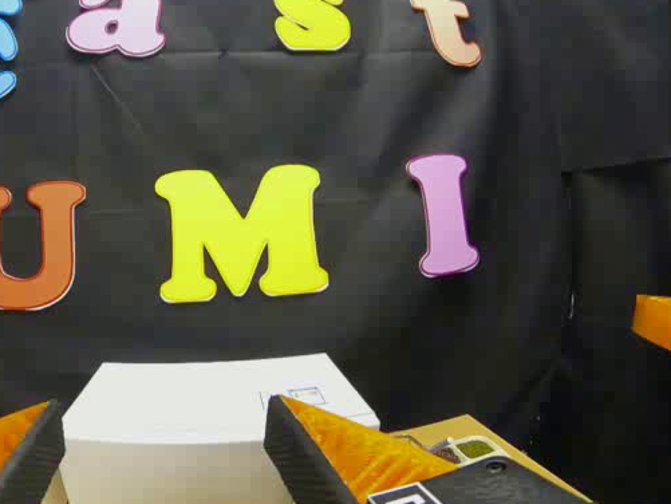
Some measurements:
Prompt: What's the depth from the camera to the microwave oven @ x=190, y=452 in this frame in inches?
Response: Maybe 16.7 inches.

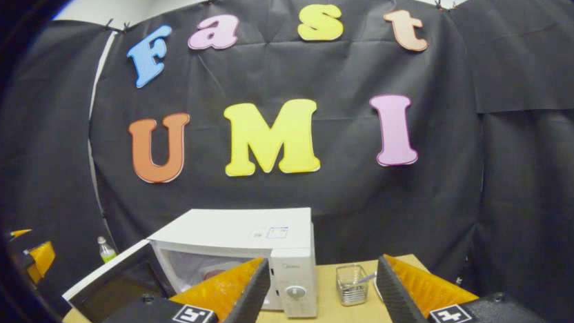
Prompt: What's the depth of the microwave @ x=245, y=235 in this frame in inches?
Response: Maybe 19.2 inches.

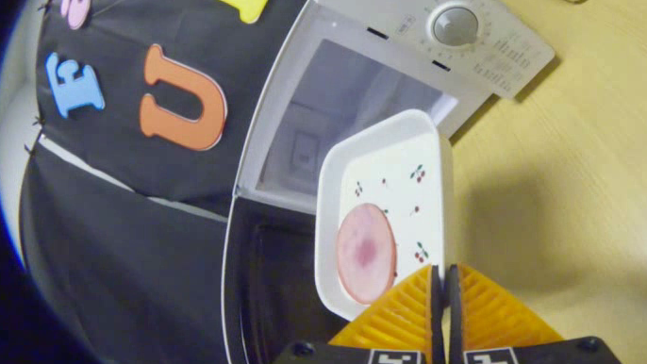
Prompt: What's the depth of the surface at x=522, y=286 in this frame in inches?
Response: Maybe 8.7 inches.

